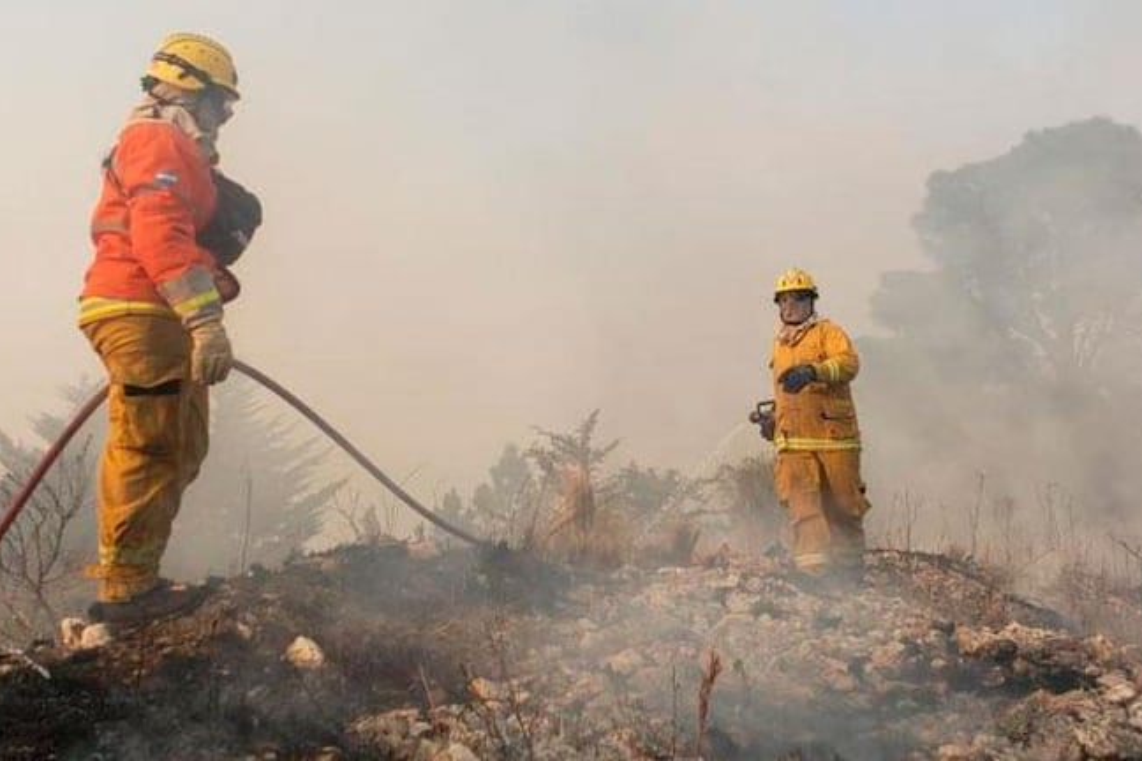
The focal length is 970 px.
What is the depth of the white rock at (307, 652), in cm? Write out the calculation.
Edges: (284, 653), (325, 653)
Real size ≈ 13.9 cm
Apparent size = 325 - 284 = 41 px
Distance = focal length × real size / apparent size = 970 × 13.9 / 41 = 328.9 cm
